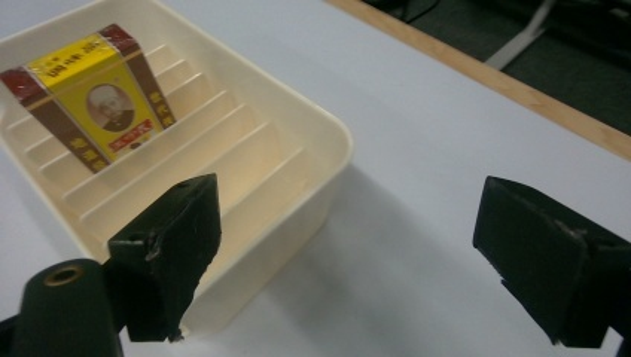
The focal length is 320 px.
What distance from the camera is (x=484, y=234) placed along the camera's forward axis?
0.089m

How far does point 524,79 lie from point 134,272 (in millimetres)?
1566

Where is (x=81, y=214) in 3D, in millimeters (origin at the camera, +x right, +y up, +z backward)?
(-138, -22, -190)

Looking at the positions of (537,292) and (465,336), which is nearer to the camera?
(537,292)

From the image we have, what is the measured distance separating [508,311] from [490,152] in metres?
0.136

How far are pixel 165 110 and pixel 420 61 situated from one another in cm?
27.2

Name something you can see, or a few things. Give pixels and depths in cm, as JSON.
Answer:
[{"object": "box", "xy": [93, 97], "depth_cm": 16.3}]

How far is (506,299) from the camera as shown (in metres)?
0.221

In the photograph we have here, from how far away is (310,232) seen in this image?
8.79 inches

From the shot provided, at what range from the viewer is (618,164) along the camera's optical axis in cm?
28.4

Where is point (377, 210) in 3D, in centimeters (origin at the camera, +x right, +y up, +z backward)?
(4.9, -2.6, -25.5)

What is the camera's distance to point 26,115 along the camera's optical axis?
23.2 centimetres

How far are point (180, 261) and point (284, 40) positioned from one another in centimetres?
34.9

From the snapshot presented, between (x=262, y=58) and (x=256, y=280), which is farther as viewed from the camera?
(x=262, y=58)

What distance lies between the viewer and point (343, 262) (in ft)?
0.763

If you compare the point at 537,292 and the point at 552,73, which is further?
the point at 552,73

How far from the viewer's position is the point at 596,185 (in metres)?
0.272

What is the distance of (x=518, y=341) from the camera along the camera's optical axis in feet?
0.682
